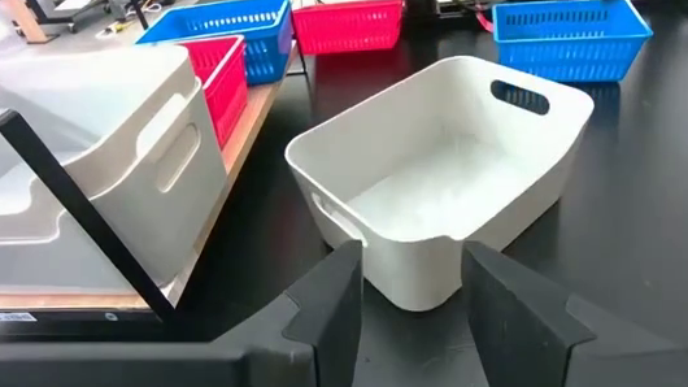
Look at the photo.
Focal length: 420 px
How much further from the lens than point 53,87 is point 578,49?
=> about 82 mm
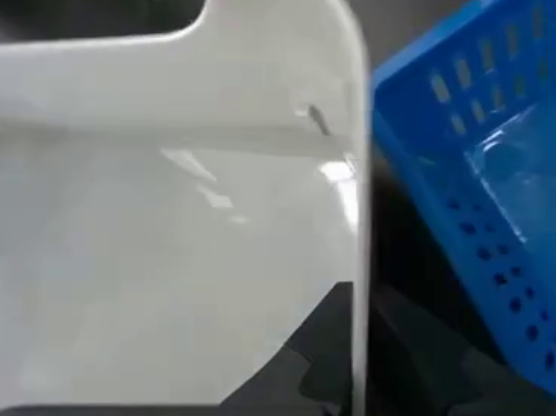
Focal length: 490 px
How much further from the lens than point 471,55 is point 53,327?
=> about 83 mm
